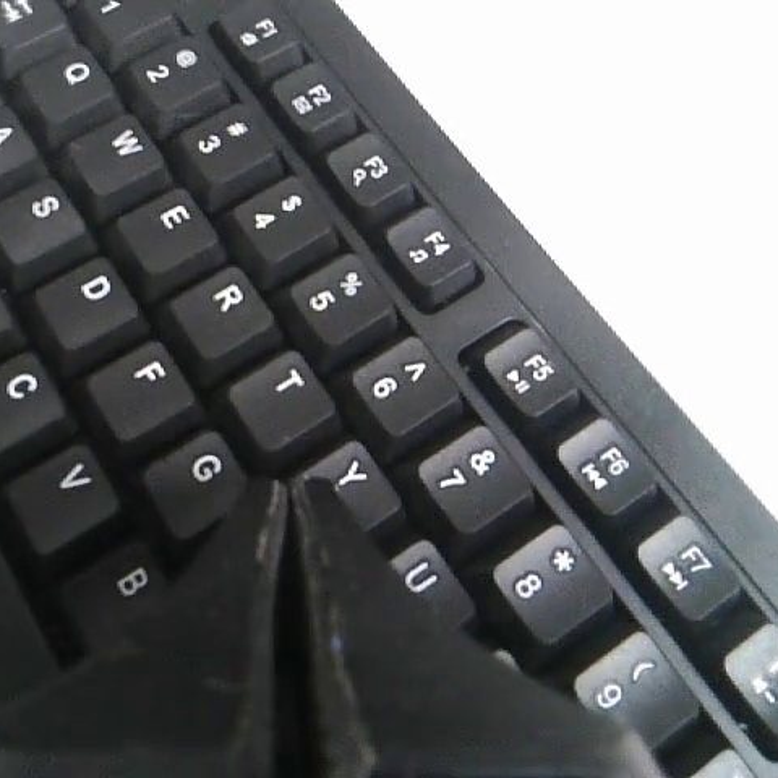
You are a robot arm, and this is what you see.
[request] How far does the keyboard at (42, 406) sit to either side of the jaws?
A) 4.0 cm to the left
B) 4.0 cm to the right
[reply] A
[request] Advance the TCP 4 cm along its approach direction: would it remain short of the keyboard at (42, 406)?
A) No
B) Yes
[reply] A
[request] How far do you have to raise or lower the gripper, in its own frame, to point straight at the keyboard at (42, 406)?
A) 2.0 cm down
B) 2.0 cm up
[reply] B
